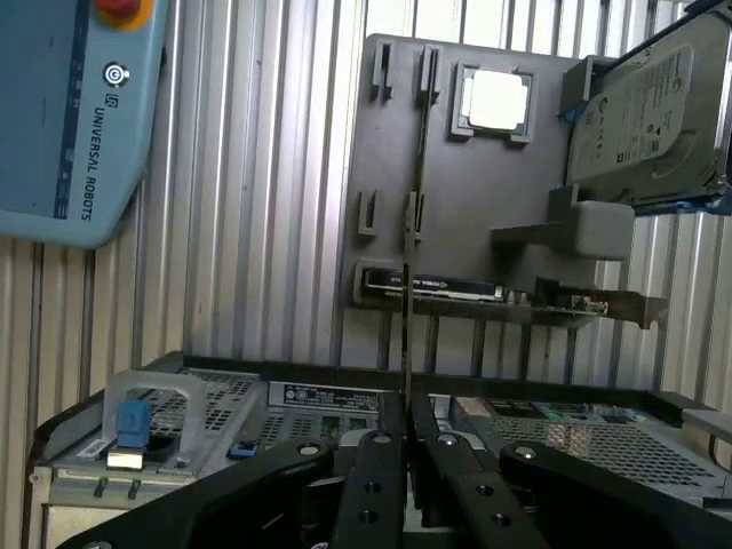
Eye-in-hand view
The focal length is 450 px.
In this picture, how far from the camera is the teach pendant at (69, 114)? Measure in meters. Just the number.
0.309

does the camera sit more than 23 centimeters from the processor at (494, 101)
yep

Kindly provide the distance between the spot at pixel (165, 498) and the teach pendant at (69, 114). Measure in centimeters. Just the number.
32.2

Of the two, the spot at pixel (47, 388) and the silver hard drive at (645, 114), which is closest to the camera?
silver hard drive at (645, 114)

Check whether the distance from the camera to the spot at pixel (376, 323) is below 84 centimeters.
yep

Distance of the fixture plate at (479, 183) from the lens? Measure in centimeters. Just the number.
35.9

